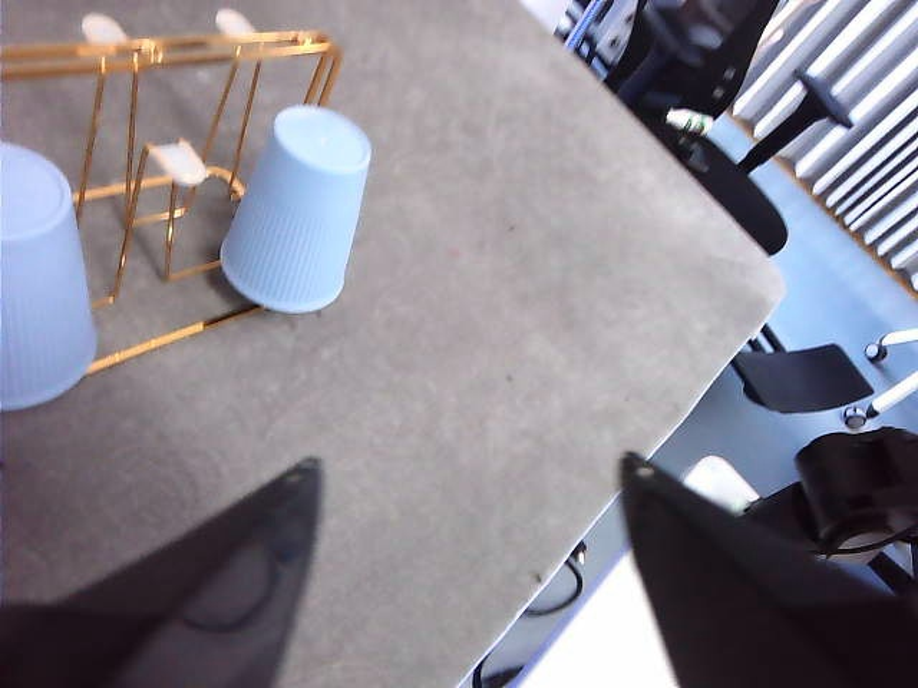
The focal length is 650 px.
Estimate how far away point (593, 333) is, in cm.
62.4
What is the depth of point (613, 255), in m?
0.710
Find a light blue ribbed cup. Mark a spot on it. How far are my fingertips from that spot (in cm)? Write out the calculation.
Where the fingertips would meet: at (469, 476), depth ≈ 13.3 cm
Light blue ribbed cup: at (284, 251), depth ≈ 39.7 cm
Forward = object depth - fingertip depth = 39.7 - 13.3 = 26.4 cm
Right of the fingertips ≈ -11.3 cm
Down from the fingertips ≈ -8.4 cm
Total distance = √(forward² + right² + down²) = √(26.4² + (-11.3)² + (-8.4)²) = 29.9 cm
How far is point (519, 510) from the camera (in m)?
0.476
